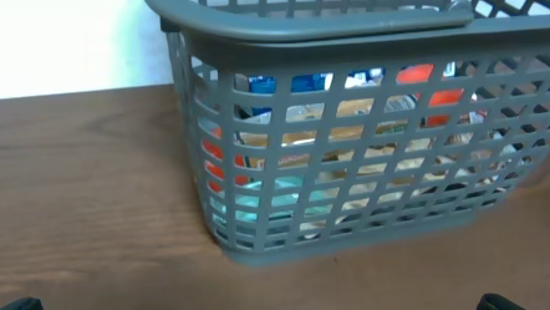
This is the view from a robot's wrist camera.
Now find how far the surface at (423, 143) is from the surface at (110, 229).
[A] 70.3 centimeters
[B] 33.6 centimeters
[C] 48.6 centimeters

B

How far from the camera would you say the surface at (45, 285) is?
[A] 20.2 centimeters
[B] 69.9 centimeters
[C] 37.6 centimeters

C

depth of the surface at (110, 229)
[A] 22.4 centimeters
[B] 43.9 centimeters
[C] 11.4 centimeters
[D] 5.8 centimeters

B

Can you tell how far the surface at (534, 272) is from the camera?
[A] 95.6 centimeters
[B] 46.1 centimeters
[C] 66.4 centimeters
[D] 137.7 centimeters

B

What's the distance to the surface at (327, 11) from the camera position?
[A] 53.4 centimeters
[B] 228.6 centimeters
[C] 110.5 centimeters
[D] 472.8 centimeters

A

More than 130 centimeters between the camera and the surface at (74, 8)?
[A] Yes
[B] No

B

